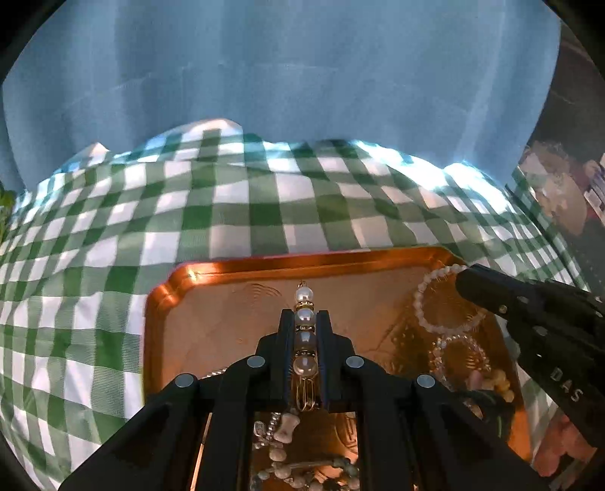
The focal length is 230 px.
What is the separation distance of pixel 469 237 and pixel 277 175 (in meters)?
0.227

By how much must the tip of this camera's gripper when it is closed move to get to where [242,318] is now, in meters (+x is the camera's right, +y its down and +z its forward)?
(-0.038, 0.006, 0.011)

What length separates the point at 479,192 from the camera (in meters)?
0.312

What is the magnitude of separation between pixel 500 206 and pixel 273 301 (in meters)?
0.414

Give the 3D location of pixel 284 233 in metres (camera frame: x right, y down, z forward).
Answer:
(-0.015, -0.018, 0.188)

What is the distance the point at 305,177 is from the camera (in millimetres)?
225

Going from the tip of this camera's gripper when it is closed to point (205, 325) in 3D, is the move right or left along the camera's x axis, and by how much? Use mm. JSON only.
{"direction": "left", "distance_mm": 62}

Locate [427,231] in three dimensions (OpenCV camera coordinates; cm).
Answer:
(12.7, -2.5, 21.4)

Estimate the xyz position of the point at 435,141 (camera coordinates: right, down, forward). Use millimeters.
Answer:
(179, -156, 252)

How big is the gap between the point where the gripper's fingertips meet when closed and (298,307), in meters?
0.009

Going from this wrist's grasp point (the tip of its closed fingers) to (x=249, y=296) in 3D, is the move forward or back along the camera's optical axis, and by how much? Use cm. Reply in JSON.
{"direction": "forward", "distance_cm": 2.1}

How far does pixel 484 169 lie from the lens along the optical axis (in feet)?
0.985

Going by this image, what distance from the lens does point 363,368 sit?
0.245 feet

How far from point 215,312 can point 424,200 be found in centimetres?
25.2

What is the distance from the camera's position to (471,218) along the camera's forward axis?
0.251 metres

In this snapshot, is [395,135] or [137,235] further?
[395,135]

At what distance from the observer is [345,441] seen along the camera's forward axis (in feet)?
0.327

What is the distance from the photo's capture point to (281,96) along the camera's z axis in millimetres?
200

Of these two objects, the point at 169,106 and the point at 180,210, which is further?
the point at 169,106

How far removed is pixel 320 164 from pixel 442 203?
0.528 feet

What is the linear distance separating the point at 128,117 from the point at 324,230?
0.891ft

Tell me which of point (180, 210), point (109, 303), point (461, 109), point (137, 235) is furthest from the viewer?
point (461, 109)

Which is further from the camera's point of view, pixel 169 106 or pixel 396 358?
pixel 169 106

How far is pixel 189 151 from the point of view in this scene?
0.830 ft

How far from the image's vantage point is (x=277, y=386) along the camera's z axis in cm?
7.2

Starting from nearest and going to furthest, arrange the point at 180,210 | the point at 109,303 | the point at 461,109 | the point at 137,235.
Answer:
the point at 109,303 → the point at 137,235 → the point at 180,210 → the point at 461,109

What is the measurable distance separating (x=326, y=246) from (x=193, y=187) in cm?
14.4
